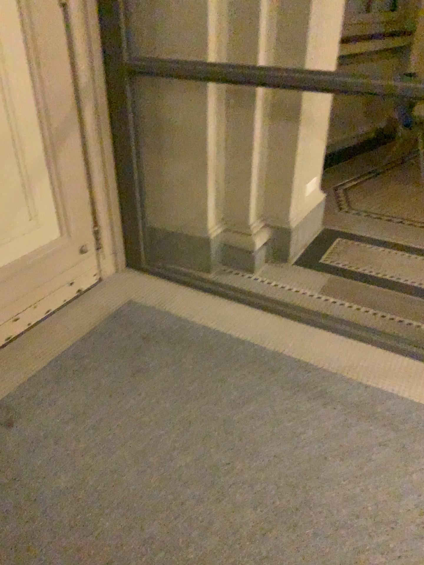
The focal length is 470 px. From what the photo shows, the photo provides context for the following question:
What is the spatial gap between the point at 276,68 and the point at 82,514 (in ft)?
6.94

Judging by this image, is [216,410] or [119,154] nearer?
[216,410]

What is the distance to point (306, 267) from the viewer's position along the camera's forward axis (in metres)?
2.92

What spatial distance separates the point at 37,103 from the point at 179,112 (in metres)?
0.73

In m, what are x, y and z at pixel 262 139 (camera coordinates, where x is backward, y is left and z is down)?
(-2.55, -0.28, -0.75)

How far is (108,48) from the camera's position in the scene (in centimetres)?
225

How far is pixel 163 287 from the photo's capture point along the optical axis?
106 inches

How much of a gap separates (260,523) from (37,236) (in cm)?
158

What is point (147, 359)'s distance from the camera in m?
2.15

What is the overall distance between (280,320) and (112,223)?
3.65ft

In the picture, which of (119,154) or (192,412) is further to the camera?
(119,154)

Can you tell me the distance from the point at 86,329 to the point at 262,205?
123 cm

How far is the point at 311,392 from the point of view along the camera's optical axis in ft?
6.49

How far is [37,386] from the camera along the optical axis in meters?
2.01

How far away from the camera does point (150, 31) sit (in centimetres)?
231

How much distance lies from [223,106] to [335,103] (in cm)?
247

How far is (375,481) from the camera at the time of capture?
5.28 ft

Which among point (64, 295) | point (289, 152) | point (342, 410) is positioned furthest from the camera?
point (289, 152)

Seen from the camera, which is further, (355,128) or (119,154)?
(355,128)

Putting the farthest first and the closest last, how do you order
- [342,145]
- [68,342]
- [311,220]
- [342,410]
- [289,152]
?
[342,145] > [311,220] > [289,152] > [68,342] > [342,410]

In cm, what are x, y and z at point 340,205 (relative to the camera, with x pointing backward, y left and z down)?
(-375, -104, -57)

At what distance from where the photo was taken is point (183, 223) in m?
2.79

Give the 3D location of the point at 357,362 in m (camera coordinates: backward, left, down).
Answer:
(-2.14, -0.67, 0.39)
